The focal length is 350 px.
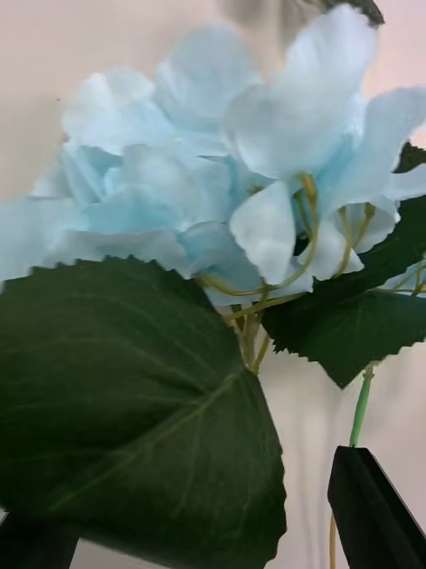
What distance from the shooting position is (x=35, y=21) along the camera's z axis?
12.5 cm

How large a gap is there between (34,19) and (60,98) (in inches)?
1.08

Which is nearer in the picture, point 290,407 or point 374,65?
point 290,407

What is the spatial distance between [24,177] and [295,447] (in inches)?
7.67

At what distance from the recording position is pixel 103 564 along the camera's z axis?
0.14 metres

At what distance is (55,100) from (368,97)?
0.21m

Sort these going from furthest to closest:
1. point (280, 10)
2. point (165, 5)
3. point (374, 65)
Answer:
point (374, 65)
point (280, 10)
point (165, 5)

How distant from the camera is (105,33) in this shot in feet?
0.46

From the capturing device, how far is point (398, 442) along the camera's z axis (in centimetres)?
26.8

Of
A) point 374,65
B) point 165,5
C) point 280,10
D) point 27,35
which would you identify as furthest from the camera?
point 374,65

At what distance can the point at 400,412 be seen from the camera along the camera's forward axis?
27.0 cm

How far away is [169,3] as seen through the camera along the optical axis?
155 mm

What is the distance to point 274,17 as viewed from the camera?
19.2cm

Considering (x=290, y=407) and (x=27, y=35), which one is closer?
(x=27, y=35)

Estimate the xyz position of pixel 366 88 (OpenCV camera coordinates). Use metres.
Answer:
(0.108, -0.137, 0.240)

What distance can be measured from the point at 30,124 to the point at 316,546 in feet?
0.89

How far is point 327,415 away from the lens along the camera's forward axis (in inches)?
8.62

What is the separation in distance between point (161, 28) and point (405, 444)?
323mm

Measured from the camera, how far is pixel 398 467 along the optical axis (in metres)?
0.27

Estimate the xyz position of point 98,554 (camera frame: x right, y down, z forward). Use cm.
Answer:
(-4.5, 10.9, 13.9)

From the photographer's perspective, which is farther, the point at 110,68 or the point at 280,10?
the point at 280,10

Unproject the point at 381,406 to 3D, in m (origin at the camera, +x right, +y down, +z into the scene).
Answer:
(0.125, 0.090, 0.254)
